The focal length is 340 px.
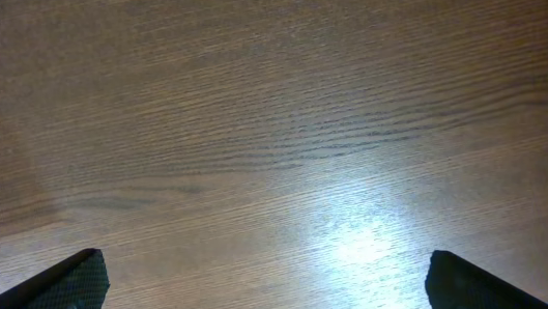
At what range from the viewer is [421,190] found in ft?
0.858

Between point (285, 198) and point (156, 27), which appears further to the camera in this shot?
point (285, 198)

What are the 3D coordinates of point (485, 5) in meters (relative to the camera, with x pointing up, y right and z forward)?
(0.097, 0.138, 0.219)

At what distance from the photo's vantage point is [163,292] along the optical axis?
0.271 m

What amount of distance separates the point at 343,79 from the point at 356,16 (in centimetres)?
4.1

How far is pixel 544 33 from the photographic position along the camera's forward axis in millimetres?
230

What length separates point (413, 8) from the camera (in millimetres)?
215

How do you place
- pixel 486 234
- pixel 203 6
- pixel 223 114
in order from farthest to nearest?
1. pixel 486 234
2. pixel 223 114
3. pixel 203 6

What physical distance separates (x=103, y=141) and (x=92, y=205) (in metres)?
0.050

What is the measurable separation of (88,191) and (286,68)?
16.3cm

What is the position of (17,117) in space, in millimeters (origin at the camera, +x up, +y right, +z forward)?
(24, -168, 212)

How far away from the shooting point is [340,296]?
289 mm

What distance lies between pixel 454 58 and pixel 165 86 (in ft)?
0.640

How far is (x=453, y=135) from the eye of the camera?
0.815 ft

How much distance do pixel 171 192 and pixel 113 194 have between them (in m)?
0.041

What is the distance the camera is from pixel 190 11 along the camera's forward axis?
20.1 centimetres

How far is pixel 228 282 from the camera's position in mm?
273

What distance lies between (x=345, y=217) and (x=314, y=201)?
0.029 m

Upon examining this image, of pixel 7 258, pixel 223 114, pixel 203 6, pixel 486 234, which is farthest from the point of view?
pixel 486 234

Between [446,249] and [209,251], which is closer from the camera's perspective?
[209,251]

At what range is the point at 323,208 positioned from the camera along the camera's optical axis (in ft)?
0.848

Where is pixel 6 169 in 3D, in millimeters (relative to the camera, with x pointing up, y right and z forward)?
(-10, -183, 223)

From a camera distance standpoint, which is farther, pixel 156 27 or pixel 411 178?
pixel 411 178
